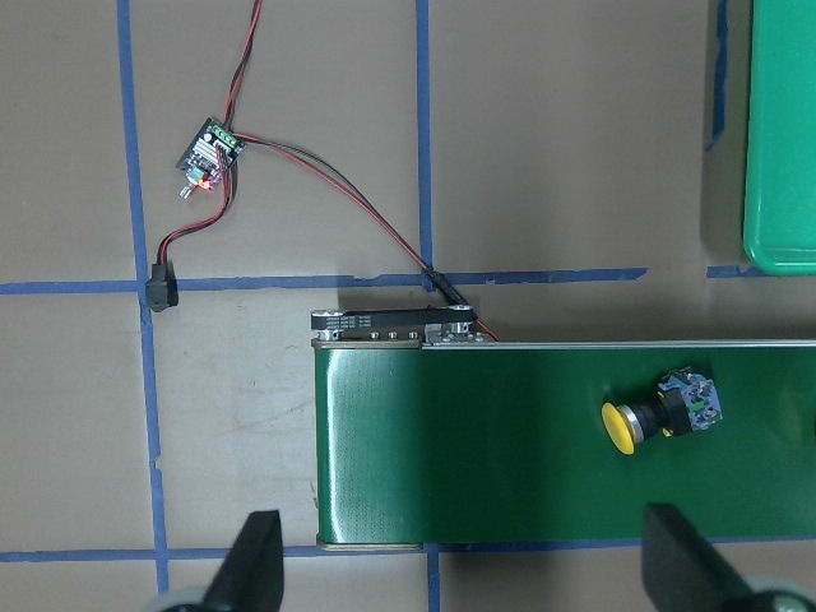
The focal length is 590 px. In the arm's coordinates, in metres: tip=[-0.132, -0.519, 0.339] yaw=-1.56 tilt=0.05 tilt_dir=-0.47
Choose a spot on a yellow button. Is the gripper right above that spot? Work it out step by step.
Yellow button: at (616, 423)
Spot straight below the gripper: (423, 361)
Gap right in the image ≈ 0.138 m
Gap up in the image ≈ -0.047 m
Image right, in the arm's axes = (cos(yaw), sin(yaw)) = (cos(-1.56), sin(-1.56)) = (0.011, -1.000)
Image up, in the arm's axes = (-sin(yaw), cos(yaw)) = (1.000, 0.011)
Move = gap right × image right + gap up × image up = 0.138 × (0.011, -1.000) + (-0.047) × (1.000, 0.011) = (-0.045, -0.139) m
New position = tip + move = (-0.132, -0.519) + (-0.045, -0.139) = (-0.177, -0.658) m
Length of the move = √((-0.045)² + (-0.139)²) = 0.146 m
Lined up (within 0.02 m)? 0.146 ≥ 0.02, so no
